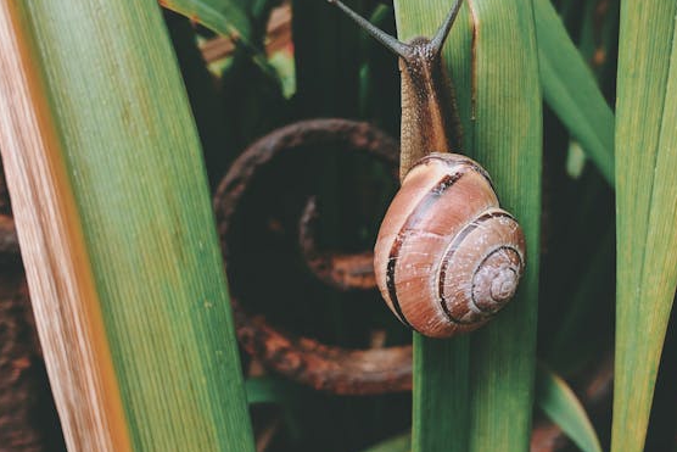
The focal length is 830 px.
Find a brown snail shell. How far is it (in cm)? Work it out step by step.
Position in the image: (447, 249)
Edge pixels: (447, 336), (449, 154)
Size in the image = √((449 − 447)² + (336 − 154)²) = 182 px
Real size ≈ 2.4 cm
Depth = focal length × real size ÷ size in the image = 830 × 2.4 ÷ 182 = 10.9 cm
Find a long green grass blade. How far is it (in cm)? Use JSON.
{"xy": [652, 172], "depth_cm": 8.9}
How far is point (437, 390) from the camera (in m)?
0.10
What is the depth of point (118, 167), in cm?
8.2
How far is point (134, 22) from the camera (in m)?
0.08
